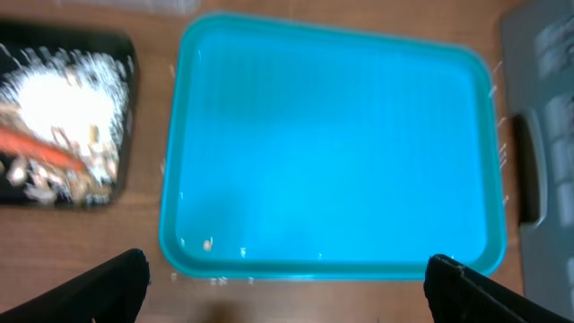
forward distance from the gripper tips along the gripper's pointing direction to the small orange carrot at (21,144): 7.7 in.
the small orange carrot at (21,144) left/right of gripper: Left.
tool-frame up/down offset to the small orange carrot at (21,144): Down by 1.6 in.
